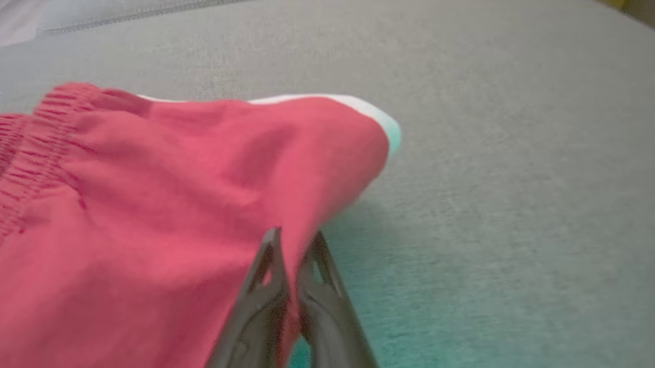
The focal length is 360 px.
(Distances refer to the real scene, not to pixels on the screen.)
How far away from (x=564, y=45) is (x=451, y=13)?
0.272 ft

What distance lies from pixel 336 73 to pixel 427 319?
0.505 ft

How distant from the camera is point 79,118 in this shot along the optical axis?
0.113 meters

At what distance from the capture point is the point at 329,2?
320mm

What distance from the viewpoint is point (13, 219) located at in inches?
3.96

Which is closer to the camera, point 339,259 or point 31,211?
point 31,211

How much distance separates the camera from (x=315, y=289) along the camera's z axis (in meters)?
0.077

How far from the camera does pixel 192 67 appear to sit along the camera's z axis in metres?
0.233

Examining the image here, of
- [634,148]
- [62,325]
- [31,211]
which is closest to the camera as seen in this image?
[62,325]

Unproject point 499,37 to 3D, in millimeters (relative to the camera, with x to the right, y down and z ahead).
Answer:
(114, -97, 259)

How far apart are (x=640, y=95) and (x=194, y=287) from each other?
0.812 feet

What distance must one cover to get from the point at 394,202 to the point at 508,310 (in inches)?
2.19

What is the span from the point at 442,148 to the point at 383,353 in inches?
3.97

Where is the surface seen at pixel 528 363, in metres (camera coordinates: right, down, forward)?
(0.061, 0.054, 0.111)

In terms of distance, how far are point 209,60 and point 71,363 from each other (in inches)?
8.15

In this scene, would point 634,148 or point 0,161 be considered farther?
point 634,148

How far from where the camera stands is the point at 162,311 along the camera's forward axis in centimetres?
8.6

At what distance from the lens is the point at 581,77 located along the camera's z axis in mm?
222

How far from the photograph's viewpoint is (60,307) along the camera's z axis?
3.13 inches

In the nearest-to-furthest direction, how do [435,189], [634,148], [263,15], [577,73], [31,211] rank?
[31,211] < [435,189] < [634,148] < [577,73] < [263,15]

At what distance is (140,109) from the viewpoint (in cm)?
12.2

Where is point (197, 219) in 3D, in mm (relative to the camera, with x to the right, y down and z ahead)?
(-39, 11, 104)

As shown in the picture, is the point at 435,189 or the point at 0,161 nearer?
the point at 0,161
